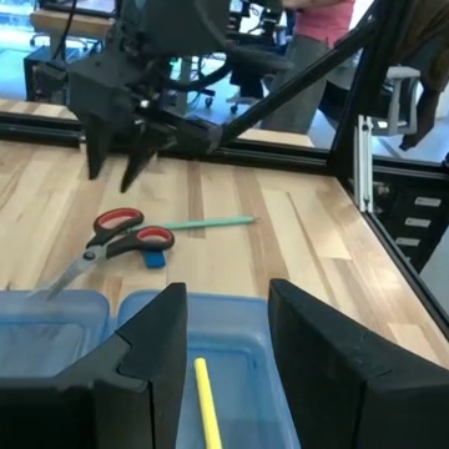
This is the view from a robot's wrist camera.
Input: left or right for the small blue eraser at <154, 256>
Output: Hmm, left.
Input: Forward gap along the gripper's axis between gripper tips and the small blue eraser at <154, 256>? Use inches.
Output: About 11.7 inches.
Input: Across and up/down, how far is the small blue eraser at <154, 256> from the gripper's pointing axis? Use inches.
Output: Shift 1.9 inches to the left and 4.7 inches down.
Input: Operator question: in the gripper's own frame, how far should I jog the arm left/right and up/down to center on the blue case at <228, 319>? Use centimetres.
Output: To center the blue case at <228, 319> on the tool axis, the gripper moves 2.3 centimetres to the right and 14.2 centimetres down.
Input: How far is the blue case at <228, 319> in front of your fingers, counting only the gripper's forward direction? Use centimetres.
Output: Around 21.2 centimetres to go.
